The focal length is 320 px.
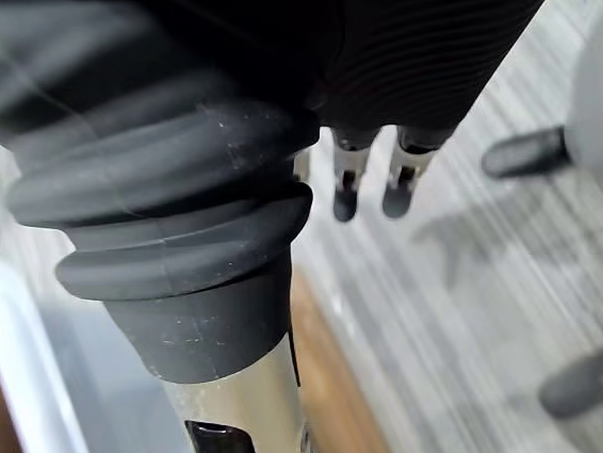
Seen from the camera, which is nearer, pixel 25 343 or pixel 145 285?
pixel 145 285

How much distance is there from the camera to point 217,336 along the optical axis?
0.209 feet

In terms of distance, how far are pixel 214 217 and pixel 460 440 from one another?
2.132 ft

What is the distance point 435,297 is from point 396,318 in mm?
75

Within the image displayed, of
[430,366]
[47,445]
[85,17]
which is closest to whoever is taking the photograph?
[85,17]

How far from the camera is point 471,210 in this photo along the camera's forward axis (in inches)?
22.09

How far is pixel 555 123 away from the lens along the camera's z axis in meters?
0.55

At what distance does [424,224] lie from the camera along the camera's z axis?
57.6cm

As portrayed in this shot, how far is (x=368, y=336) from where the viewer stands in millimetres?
578

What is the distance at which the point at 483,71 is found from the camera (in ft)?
0.28

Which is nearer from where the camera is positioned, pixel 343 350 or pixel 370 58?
pixel 370 58

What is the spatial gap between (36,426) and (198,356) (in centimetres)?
25.5

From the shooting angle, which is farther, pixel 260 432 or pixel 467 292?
pixel 467 292

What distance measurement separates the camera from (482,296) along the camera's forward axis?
539 mm

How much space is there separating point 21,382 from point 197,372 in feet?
0.84

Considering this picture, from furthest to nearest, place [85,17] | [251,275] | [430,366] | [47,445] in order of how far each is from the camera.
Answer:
[430,366], [47,445], [251,275], [85,17]

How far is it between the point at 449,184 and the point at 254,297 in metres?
0.58

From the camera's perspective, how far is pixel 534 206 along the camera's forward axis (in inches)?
21.12

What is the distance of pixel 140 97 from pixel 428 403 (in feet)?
2.08

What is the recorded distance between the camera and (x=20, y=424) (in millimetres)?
211

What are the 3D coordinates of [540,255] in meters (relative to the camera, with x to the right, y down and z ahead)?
(0.393, 0.048, 0.527)

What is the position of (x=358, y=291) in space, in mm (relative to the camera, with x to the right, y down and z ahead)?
(106, 121, 591)

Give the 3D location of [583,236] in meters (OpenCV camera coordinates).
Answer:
(0.453, 0.016, 0.516)
